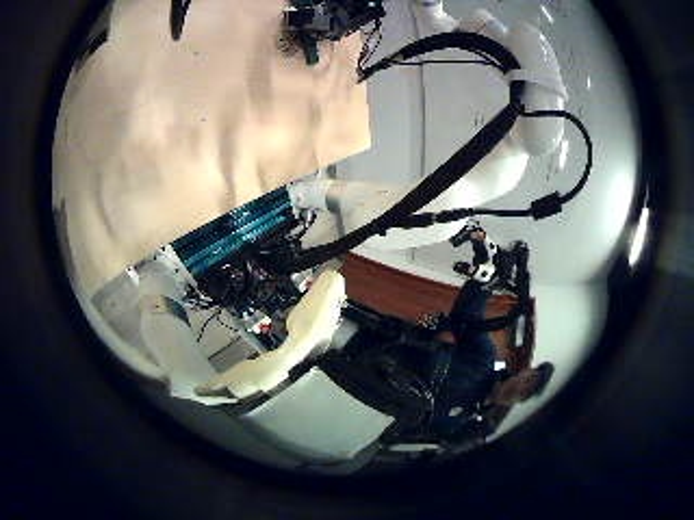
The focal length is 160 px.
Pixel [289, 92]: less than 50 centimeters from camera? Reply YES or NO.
YES
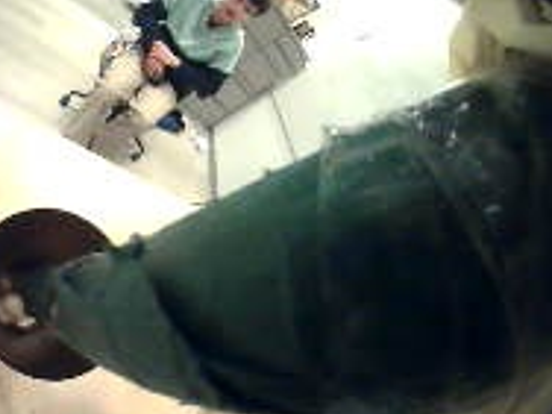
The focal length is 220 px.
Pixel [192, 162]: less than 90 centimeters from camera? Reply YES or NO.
NO
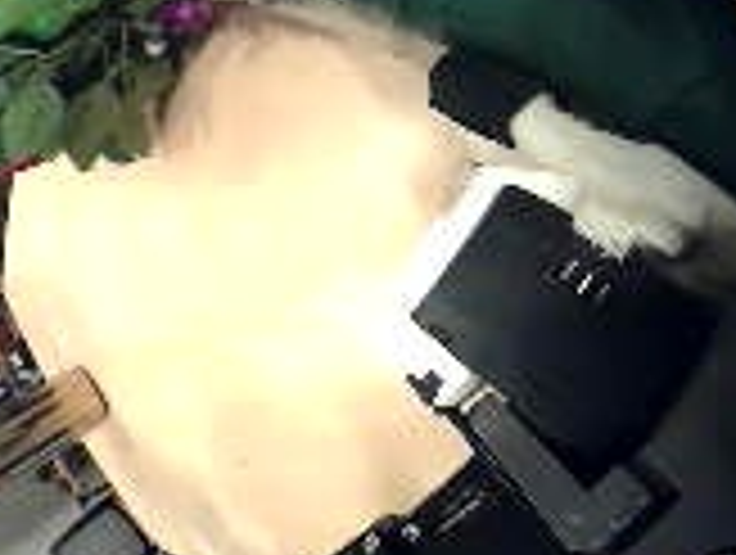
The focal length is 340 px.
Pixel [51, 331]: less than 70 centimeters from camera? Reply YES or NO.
YES
